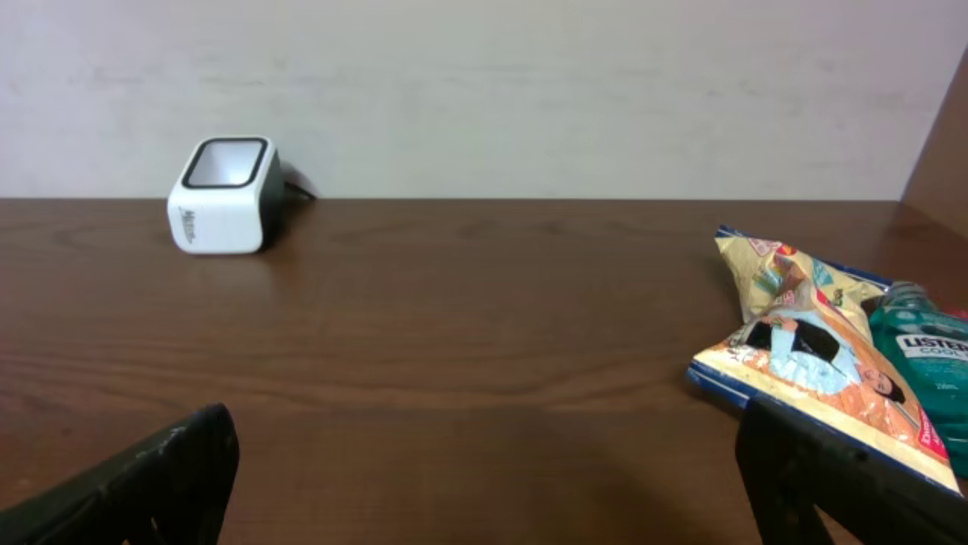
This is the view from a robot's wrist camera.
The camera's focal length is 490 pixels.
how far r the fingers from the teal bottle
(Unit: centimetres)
39.7 cm
